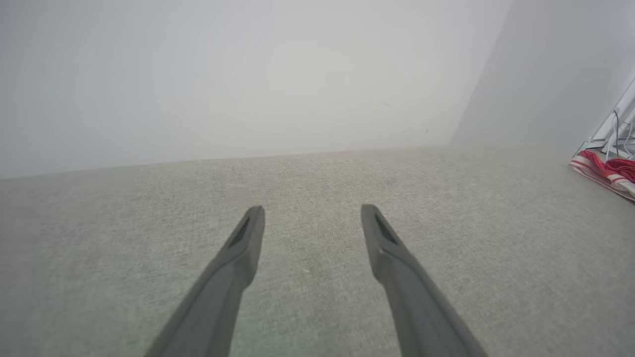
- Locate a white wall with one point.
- 223,75
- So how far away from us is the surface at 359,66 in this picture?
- 44.9 cm
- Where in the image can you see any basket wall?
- I can't see the basket wall here.
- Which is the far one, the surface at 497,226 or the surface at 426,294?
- the surface at 497,226
